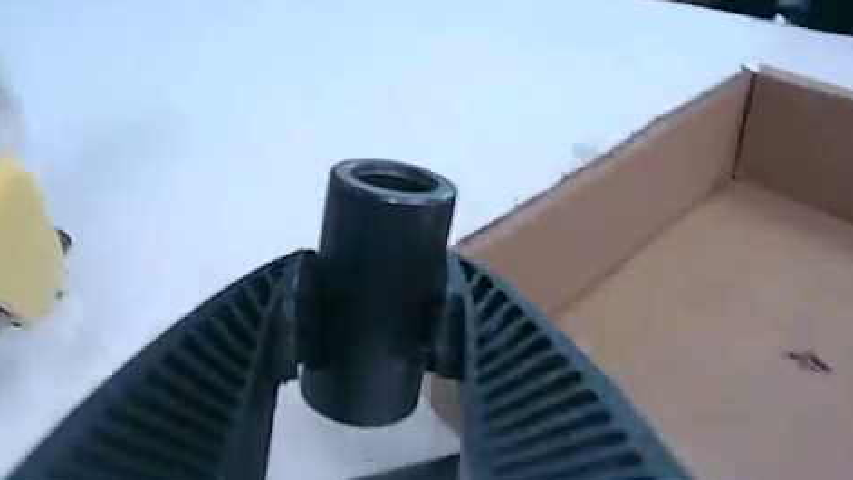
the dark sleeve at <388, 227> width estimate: 0.8 in
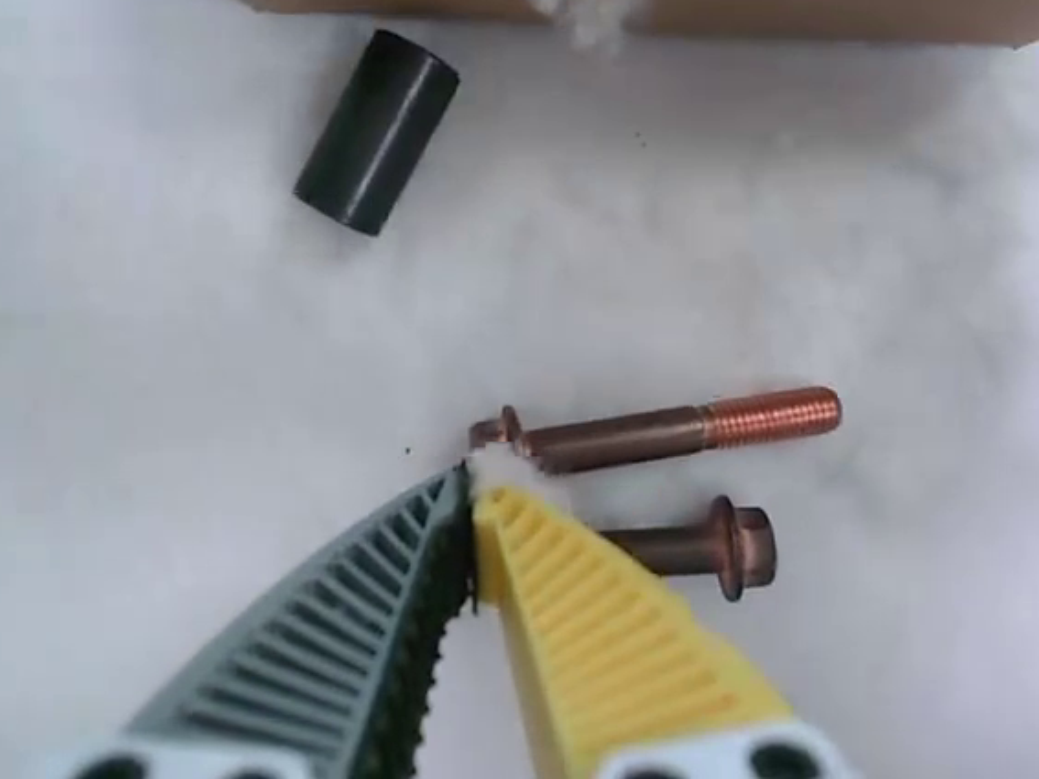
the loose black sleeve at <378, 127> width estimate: 0.8 in
